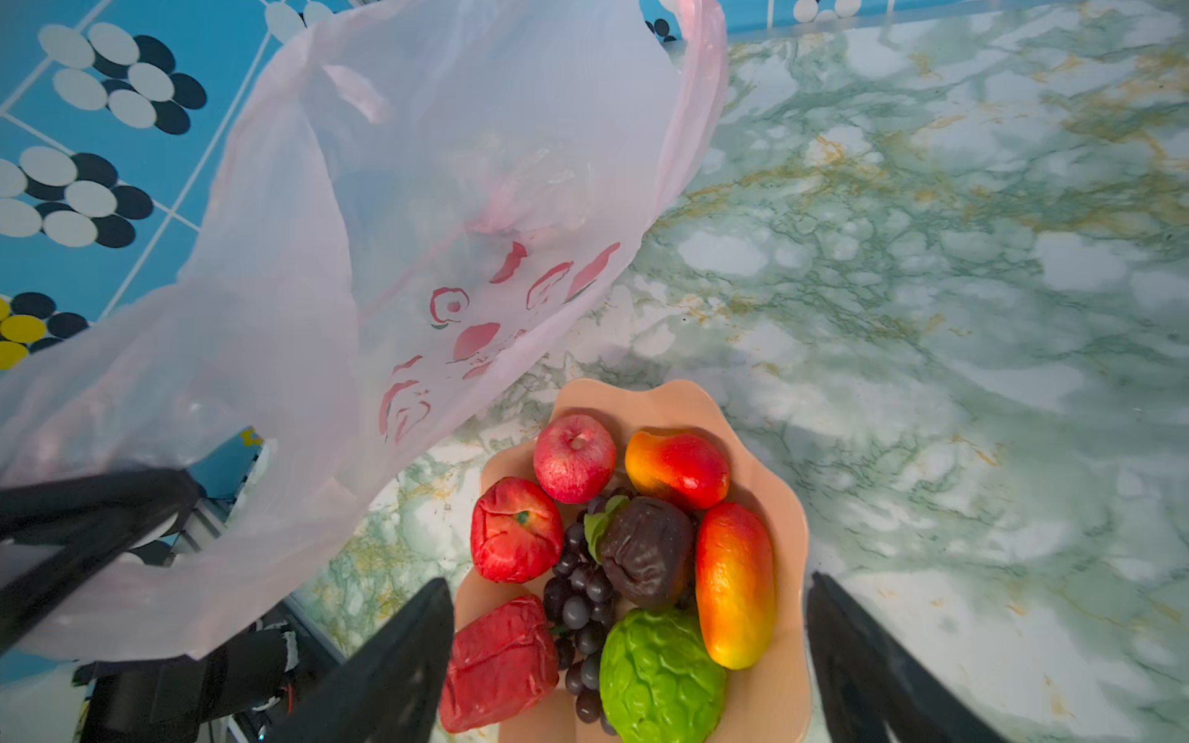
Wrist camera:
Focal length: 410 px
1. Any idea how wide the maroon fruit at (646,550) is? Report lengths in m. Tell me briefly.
For the maroon fruit at (646,550), the width is 0.054 m.
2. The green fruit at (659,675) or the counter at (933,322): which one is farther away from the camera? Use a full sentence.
In this photo, of the green fruit at (659,675) and the counter at (933,322), the more distant one is the counter.
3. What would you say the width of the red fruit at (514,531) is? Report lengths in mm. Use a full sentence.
To grasp the red fruit at (514,531), the gripper must open about 60 mm.
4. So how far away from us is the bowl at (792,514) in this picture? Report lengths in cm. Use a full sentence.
The estimated depth of the bowl at (792,514) from the camera is 23.7 cm.
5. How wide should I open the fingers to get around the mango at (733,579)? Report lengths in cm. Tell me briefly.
The mango at (733,579) is roughly 4.4 cm across.
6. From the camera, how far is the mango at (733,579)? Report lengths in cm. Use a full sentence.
The estimated depth of the mango at (733,579) from the camera is 22.6 cm.
